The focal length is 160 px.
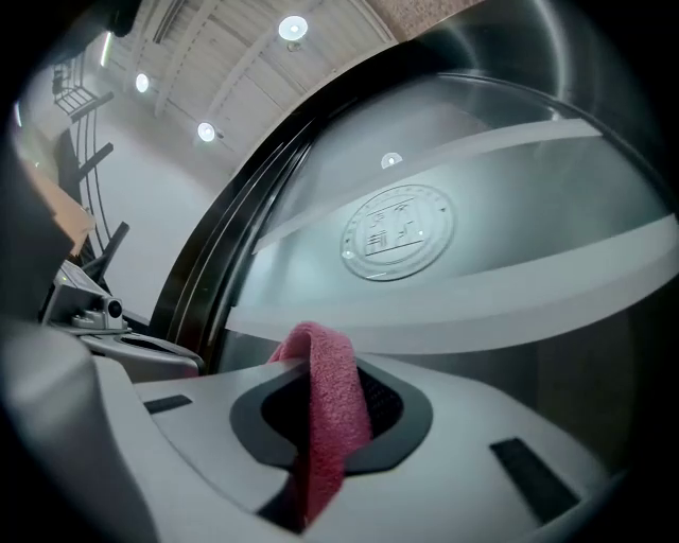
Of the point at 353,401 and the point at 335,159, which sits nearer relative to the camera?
the point at 353,401

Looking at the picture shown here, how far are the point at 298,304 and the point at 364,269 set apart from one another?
0.303 feet

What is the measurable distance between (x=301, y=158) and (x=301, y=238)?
55.4 cm

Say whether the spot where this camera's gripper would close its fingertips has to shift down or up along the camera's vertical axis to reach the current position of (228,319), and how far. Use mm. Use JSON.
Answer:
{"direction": "down", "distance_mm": 54}

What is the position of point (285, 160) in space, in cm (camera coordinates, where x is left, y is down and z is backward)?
(19.8, -41.2, -51.1)

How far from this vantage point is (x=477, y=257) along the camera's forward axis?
0.308ft

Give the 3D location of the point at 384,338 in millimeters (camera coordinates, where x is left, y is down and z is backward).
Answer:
(-34, 51, -113)

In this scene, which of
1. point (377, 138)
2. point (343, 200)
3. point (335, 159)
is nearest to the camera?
point (343, 200)

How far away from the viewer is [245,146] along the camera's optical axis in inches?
132.65

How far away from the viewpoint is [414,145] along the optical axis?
19.6 cm

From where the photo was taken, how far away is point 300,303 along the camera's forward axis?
0.188 m

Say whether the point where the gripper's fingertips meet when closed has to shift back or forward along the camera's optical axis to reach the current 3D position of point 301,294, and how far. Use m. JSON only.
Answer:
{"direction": "forward", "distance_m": 0.090}

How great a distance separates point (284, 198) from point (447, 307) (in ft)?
1.576

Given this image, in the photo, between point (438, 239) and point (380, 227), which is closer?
point (438, 239)

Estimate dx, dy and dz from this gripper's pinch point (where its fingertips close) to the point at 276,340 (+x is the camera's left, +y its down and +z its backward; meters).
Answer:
(0.072, 0.035, -0.079)

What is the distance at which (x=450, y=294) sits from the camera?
0.319 feet

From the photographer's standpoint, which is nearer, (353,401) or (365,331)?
(353,401)

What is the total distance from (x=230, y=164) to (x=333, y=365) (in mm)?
5962

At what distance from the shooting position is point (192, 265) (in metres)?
0.947

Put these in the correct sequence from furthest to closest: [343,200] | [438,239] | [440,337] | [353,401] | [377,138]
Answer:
[377,138], [343,200], [438,239], [440,337], [353,401]

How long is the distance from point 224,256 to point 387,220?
32.9 cm

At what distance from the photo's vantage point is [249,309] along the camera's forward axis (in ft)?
0.869

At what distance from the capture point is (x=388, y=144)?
242mm

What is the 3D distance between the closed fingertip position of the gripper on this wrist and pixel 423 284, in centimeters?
8.3

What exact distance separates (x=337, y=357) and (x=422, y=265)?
95mm

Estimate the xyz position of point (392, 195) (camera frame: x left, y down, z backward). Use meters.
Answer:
(-0.063, -0.090, -0.176)

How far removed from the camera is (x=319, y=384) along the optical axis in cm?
6.5
